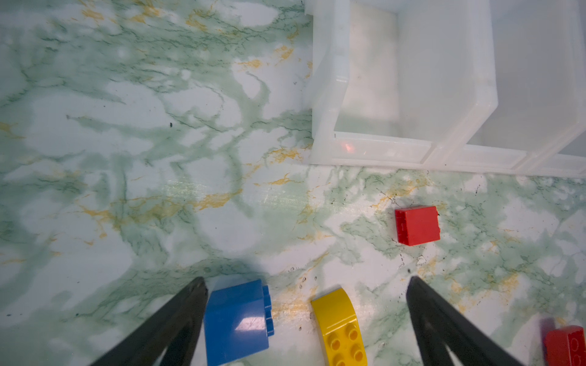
To place the yellow lego seen at 342,346 at the blue lego seen at 239,328, which direction across the image would it travel, left or right?
left
From where the camera sits, is the blue lego seen at 239,328 farther or closer than the red lego seen at 418,226?
closer
If the blue lego seen at 239,328 were picked up and set down at the red lego seen at 418,226, which way would it have moved across the image: left or right?
right
Quick one: in the image, is the red lego seen at 418,226 down or up from the blue lego seen at 239,328?
up
Is the red lego seen at 418,226 too wide to fit between the fingers when they open to 7 centimeters?
no
